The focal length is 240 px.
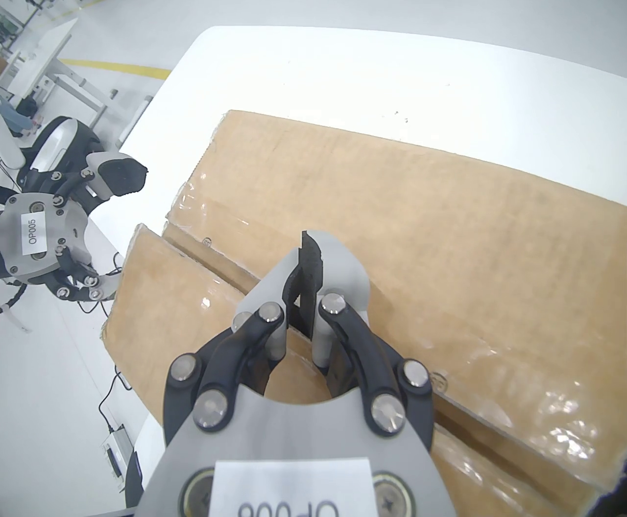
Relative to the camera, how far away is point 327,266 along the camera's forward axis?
0.307 feet

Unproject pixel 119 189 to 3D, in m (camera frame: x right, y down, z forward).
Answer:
(-0.190, -0.062, 0.235)

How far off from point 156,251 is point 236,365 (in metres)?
0.140

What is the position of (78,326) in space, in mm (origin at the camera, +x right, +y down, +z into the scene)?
(-1405, 471, 1385)

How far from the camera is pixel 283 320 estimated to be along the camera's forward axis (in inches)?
3.33

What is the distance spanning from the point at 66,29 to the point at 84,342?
6.157 feet

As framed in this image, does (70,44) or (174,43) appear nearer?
(174,43)

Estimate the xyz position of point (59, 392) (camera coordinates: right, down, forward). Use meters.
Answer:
(-1.498, 0.865, 1.311)

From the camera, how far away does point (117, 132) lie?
5.771 feet

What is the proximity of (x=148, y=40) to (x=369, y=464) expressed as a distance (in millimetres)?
3195

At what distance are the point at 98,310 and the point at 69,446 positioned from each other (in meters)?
0.784

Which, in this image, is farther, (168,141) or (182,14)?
(182,14)

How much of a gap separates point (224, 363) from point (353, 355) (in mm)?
38

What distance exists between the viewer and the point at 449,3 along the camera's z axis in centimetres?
105.4

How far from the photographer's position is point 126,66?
6.729 feet

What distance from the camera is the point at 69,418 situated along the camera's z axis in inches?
48.48

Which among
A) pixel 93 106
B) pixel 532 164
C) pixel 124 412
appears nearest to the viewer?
pixel 532 164

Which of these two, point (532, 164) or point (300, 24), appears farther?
point (300, 24)

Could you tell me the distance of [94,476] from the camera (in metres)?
1.077

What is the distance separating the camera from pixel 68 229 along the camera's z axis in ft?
0.637

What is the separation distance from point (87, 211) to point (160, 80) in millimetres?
2203

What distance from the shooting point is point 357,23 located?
1216 mm

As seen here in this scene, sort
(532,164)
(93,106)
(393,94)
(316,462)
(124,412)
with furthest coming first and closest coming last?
1. (93,106)
2. (124,412)
3. (393,94)
4. (532,164)
5. (316,462)
